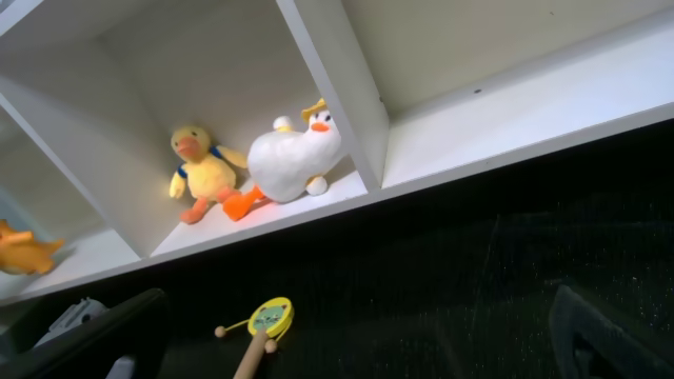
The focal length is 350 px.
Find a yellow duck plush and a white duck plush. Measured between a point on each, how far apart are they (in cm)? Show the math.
Yellow duck plush: at (209, 175), depth ≈ 46.7 cm
White duck plush: at (293, 157), depth ≈ 34.6 cm
Difference in the image plane ≈ 13.0 cm
Depth difference = 46.7 - 34.6 = 12.1 cm
Total distance = sqrt(difference in the image plane^2 + depth difference^2) = sqrt(13.0^2 + 12.1^2) = 17.8 cm
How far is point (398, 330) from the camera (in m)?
0.288
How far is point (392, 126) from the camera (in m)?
0.439
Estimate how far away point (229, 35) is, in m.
0.430
